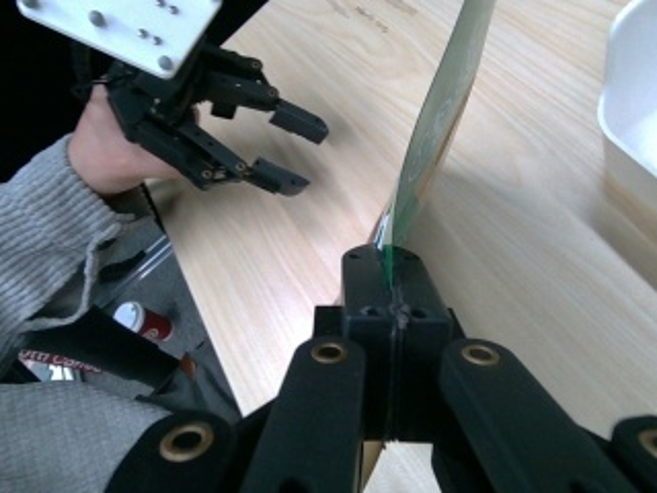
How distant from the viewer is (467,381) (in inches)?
2.52

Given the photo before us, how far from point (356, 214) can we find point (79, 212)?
0.720ft

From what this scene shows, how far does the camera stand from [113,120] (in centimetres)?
31.4

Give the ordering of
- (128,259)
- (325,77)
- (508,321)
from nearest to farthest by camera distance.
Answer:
1. (508,321)
2. (325,77)
3. (128,259)

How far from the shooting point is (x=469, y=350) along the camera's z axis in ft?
0.239

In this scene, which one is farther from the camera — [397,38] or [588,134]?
[397,38]

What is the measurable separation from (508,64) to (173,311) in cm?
111.9

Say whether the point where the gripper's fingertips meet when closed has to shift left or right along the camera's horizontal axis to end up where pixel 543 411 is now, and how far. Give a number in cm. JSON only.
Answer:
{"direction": "right", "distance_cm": 1.7}

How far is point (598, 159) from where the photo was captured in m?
0.259

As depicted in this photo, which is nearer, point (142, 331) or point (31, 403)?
point (31, 403)

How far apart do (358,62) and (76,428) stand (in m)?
0.385

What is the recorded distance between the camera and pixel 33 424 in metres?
0.362

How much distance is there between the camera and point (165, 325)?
47.06 inches

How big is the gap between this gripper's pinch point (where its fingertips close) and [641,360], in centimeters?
18.3

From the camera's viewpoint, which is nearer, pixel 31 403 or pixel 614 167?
pixel 614 167

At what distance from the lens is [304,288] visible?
1.051ft

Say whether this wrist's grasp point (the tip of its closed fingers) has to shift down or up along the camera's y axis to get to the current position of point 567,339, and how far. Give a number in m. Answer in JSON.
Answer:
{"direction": "down", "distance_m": 0.043}

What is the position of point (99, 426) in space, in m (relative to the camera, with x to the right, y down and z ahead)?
(-0.191, 0.150, 0.373)

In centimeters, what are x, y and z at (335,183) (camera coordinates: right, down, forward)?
(0.6, -4.8, 34.2)

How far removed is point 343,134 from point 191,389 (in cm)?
28.6

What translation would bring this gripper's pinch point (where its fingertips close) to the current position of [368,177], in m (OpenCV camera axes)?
(0.019, -0.057, 0.218)

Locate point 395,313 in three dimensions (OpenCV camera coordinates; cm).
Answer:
(1.2, 1.2, 8.2)

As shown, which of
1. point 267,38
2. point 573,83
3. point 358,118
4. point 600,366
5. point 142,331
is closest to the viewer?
point 600,366

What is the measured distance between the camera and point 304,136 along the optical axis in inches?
12.80

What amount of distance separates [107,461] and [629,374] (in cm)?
37.2

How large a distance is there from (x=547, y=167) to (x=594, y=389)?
0.428ft

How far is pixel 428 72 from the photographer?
0.340 metres
